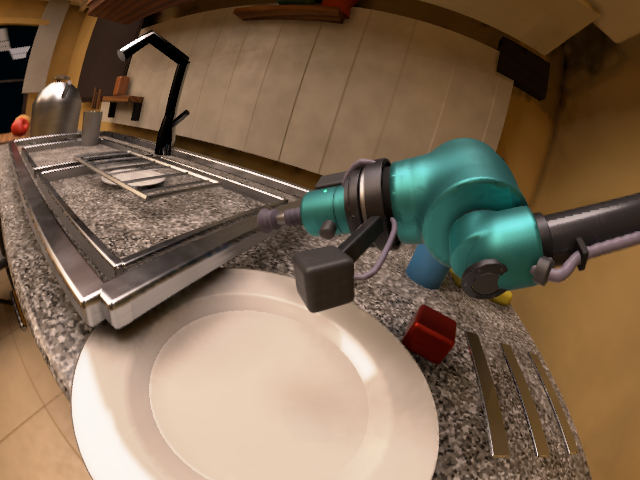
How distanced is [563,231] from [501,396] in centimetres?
21.9

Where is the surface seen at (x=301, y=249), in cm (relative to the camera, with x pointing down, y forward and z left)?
(1.5, 37.5, 2.8)

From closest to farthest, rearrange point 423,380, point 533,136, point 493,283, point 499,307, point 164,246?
point 493,283
point 423,380
point 164,246
point 499,307
point 533,136

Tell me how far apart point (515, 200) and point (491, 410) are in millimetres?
144

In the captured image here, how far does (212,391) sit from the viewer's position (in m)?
0.129

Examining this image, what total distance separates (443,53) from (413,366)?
991mm

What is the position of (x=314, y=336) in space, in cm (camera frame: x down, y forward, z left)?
(8.6, 20.9, 0.5)

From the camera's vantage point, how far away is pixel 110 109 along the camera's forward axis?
1.157 metres

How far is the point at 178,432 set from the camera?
94mm

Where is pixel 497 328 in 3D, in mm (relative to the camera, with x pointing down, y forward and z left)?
(144, 309, -288)

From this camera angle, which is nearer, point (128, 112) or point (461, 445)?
point (461, 445)

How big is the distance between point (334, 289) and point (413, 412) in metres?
0.124

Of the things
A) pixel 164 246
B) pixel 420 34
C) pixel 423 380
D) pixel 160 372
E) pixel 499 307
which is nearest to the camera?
pixel 160 372

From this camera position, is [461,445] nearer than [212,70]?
Yes

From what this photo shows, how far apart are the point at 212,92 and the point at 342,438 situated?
1291mm

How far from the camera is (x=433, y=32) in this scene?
62.1 cm

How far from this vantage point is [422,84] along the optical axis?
2.329 feet

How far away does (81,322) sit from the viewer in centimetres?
12.4

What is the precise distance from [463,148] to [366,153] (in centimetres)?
77.1

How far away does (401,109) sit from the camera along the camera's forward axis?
76.4 centimetres

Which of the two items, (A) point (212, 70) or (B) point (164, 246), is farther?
(A) point (212, 70)

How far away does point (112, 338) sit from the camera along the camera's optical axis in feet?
0.383

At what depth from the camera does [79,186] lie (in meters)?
0.319
